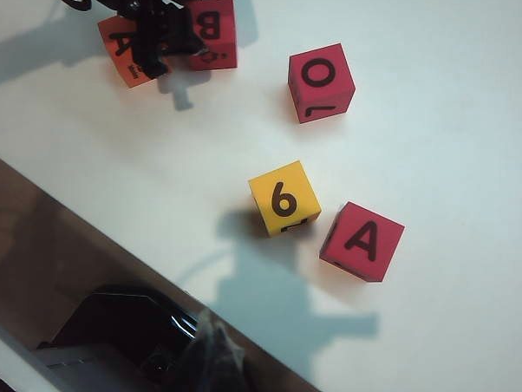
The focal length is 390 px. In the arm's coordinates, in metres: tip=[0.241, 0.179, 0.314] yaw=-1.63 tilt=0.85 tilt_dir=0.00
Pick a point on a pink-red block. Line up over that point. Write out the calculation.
Pink-red block: pixel (361, 244)
Where the gripper would land: (262, 312)
Offset right in the image ≈ 0.085 m
Offset up in the image ≈ 0.057 m
Image right, in the arm's axes = (cos(yaw), sin(yaw)) = (cos(-1.63), sin(-1.63)) = (-0.059, -0.998)
Image up, in the arm's axes = (-sin(yaw), cos(yaw)) = (0.998, -0.059)
Move = offset right * image right + offset up * image up = 0.085 * (-0.059, -0.998) + 0.057 * (0.998, -0.059) = (0.052, -0.088) m
Target = tip + move = (0.241, 0.179) + (0.052, -0.088) = (0.293, 0.091) m
Distance to move = sqrt(0.052^2 + (-0.088)^2) = 0.102 m
Lined up before moving (within 0.02 m)? 0.102 >= 0.02, so no
